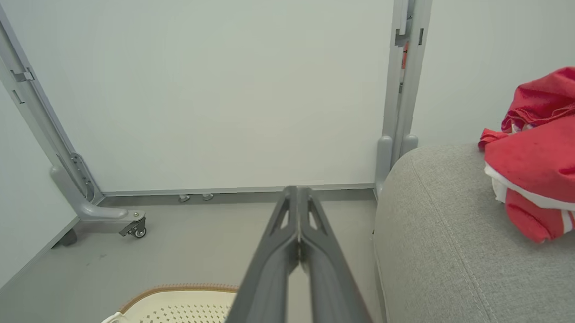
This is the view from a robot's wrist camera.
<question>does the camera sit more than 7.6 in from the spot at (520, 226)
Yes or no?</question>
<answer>yes</answer>
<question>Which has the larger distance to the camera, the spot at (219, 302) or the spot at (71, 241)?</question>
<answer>spot at (71, 241)</answer>
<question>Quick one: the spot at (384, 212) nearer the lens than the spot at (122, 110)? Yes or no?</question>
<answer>yes</answer>
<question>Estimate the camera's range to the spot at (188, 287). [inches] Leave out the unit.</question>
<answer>18.6</answer>
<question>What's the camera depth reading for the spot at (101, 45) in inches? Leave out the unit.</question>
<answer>26.6</answer>
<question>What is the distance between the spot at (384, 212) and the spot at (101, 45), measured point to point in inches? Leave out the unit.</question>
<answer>30.8</answer>
